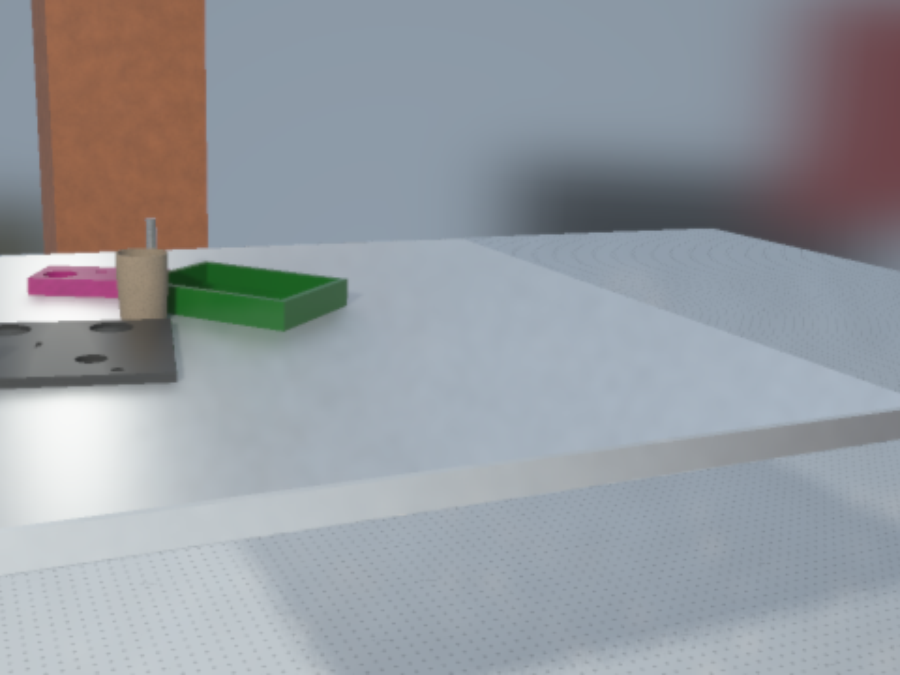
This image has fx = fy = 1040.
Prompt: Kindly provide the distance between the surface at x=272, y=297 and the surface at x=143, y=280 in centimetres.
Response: 16.9

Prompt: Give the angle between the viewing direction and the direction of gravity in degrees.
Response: 75

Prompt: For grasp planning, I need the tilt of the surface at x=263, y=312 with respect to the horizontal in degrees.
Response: 90

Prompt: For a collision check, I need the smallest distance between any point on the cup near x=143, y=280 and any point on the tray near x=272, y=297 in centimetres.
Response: 0.9

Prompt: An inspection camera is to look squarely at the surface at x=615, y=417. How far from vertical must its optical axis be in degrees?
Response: 0

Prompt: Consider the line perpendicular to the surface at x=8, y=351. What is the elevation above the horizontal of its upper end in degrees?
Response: 90

